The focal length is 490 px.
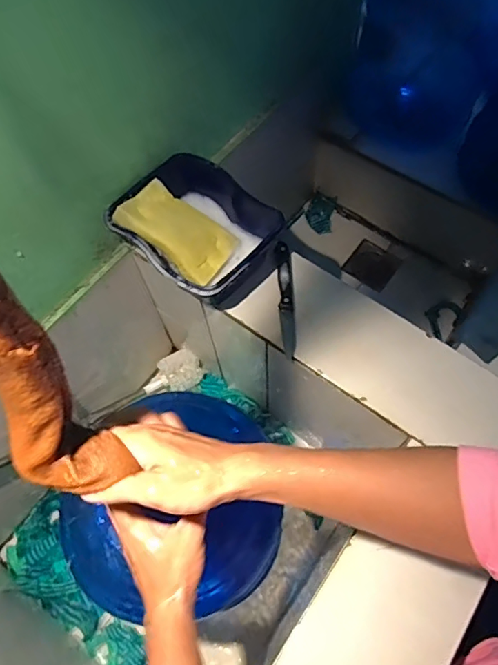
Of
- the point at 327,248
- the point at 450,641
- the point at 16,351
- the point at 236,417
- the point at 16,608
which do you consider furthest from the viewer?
the point at 327,248

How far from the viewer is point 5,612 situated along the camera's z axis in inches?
30.84

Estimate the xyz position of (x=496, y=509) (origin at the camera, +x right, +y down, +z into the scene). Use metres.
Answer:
(0.167, 0.119, 0.326)

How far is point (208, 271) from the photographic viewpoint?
0.668m

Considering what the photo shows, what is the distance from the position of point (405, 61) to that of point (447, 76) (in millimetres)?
97

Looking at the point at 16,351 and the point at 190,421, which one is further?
the point at 190,421

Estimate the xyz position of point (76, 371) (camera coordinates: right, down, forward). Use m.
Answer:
(-0.312, 0.069, 0.909)

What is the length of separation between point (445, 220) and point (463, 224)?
4.4cm

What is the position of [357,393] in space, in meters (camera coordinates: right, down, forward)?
(0.138, 0.076, 0.620)

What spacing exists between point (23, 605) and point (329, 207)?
99.7 centimetres

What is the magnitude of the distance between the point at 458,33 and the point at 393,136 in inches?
8.30

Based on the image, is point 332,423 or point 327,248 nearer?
point 332,423

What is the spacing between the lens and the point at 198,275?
25.96 inches

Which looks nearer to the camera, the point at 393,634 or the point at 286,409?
the point at 393,634

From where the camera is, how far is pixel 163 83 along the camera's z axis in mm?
661

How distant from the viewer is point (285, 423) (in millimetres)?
966

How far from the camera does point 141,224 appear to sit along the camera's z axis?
24.87 inches

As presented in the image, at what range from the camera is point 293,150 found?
109.0 cm

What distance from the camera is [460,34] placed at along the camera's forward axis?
90.2 cm

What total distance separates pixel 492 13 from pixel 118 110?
2.263ft

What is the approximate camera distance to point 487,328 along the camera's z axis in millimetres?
820

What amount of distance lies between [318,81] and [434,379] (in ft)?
2.165

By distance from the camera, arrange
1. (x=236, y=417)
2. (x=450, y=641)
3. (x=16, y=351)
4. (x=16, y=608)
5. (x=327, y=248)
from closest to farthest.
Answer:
(x=16, y=351), (x=450, y=641), (x=236, y=417), (x=16, y=608), (x=327, y=248)
